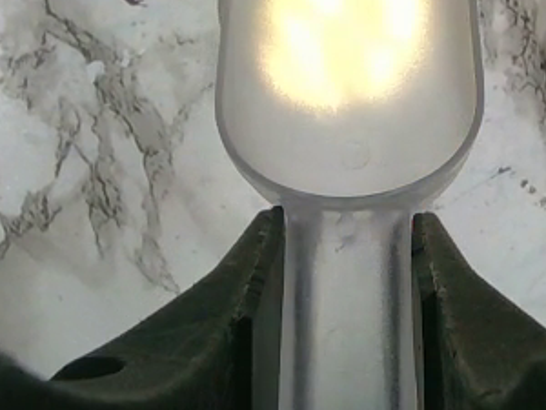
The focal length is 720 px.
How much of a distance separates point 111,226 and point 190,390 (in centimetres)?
26.6

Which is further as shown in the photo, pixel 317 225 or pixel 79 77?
pixel 79 77

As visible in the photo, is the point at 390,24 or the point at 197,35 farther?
the point at 197,35

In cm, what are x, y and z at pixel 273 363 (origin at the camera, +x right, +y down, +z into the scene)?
(0.0, 2.2, 10.6)

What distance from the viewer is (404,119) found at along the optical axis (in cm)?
14.4

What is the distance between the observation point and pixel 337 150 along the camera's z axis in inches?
5.67

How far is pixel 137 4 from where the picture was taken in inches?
10.90

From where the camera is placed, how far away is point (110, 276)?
1.103ft

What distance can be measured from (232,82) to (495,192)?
0.790 feet

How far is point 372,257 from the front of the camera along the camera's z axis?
5.51 inches

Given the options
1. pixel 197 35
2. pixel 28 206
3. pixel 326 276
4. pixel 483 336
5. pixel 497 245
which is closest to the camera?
pixel 483 336

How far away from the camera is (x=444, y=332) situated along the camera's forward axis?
8.4cm

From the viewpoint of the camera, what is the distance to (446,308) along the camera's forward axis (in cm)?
9.1

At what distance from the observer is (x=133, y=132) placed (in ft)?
0.995

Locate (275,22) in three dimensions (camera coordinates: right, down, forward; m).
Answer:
(0.001, -0.039, 0.153)

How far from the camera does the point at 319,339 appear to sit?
0.135m

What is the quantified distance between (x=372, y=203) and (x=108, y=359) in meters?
0.075

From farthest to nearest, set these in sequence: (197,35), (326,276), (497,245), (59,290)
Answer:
(497,245)
(59,290)
(197,35)
(326,276)

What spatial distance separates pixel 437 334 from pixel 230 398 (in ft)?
0.082

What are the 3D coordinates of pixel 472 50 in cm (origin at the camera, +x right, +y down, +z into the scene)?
(4.4, -3.4, 15.3)

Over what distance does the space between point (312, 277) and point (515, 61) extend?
22.5 cm

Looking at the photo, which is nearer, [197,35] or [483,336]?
[483,336]

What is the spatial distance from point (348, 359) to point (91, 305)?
0.753 ft
